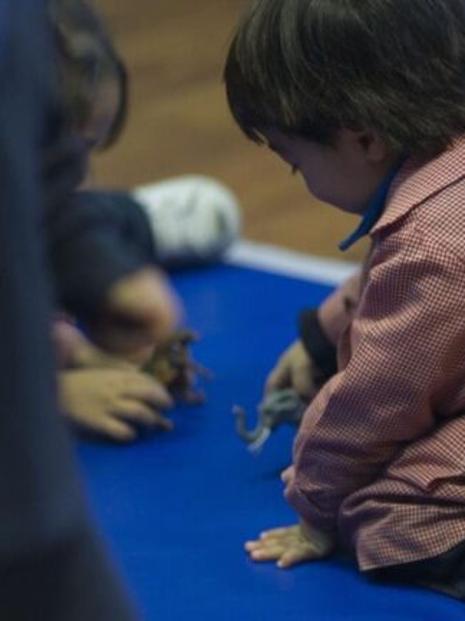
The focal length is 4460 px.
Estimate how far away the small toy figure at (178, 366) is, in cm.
412.5
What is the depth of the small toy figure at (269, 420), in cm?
397.2
